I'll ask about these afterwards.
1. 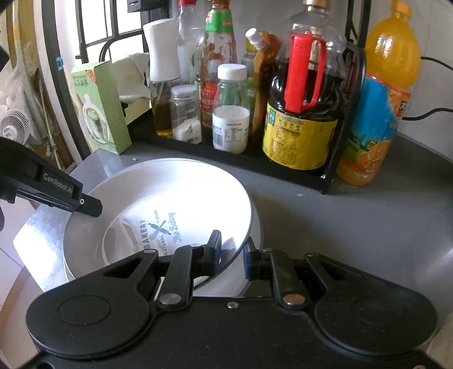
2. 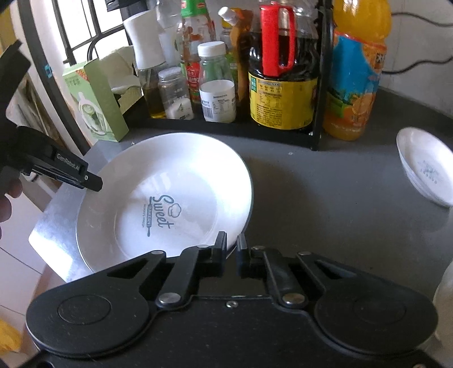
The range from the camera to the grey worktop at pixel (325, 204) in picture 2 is 0.233 m.
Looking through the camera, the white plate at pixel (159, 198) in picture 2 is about 0.216 m away.
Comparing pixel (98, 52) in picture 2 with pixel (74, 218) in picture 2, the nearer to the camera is pixel (74, 218) in picture 2.
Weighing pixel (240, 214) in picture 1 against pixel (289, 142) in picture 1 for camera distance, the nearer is pixel (240, 214) in picture 1.
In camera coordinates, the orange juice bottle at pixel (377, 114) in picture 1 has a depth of 0.209 m.
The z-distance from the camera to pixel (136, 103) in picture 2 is 0.414 m.
